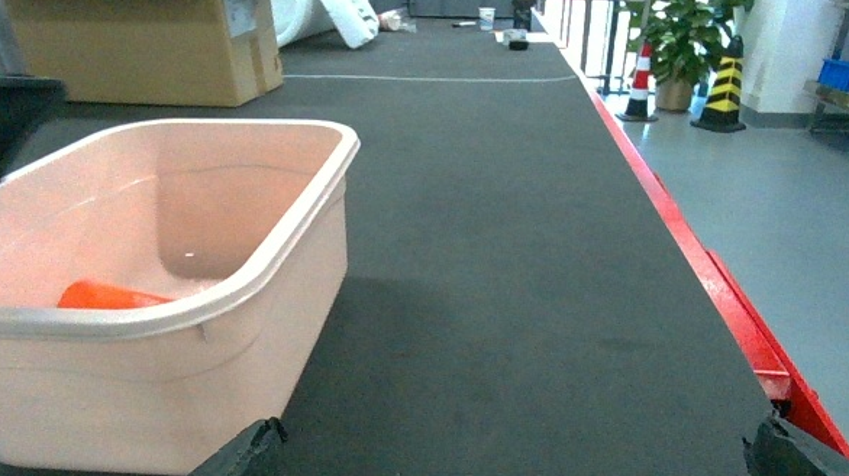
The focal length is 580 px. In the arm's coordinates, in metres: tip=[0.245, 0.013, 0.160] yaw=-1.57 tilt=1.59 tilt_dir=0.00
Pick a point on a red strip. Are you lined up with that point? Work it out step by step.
Red strip: at (777, 372)
Going straight down, the gripper lands: below the picture
Error right in the picture ≈ 0.245 m
Error up in the picture ≈ 0.308 m
Picture right, in the arm's axes = (cos(yaw), sin(yaw)) = (cos(-1.57), sin(-1.57)) = (0.001, -1.000)
Picture up, in the arm's axes = (-sin(yaw), cos(yaw)) = (1.000, 0.001)
Move = error right × picture right + error up × picture up = 0.245 × (0.001, -1.000) + 0.308 × (1.000, 0.001) = (0.308, -0.245) m
New position = tip + move = (0.245, 0.013) + (0.308, -0.245) = (0.553, -0.232) m
Distance to move = √(0.308² + (-0.245)²) = 0.394 m
Lined up (within 0.02 m)? 0.394 ≥ 0.02, so no
